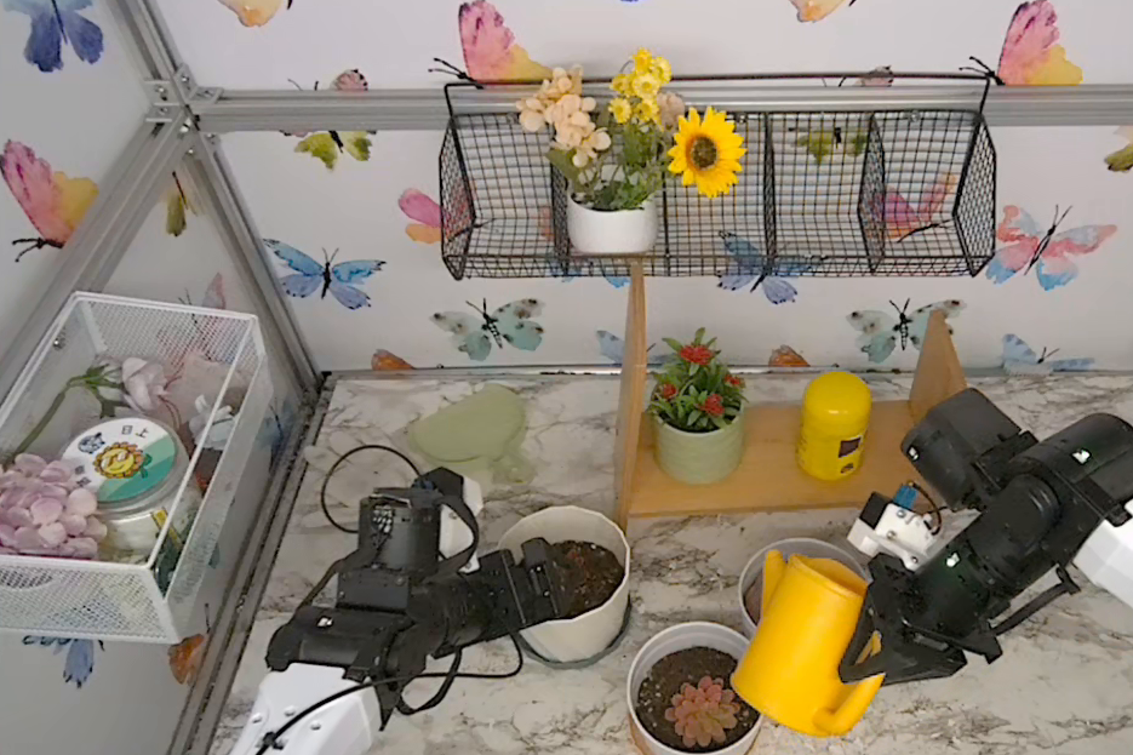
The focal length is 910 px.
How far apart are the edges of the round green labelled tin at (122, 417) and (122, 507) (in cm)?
7.2
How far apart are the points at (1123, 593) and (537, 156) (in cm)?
65.3
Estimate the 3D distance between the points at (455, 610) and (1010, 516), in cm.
40.3
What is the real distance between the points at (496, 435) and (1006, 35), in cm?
73.7
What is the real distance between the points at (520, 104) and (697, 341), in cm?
28.1
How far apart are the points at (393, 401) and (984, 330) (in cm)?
79.3
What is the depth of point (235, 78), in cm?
94.8
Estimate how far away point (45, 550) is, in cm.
60.5
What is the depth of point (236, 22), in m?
0.896
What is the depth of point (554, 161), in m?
0.884
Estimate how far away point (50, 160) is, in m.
0.800
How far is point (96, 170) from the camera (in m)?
0.869
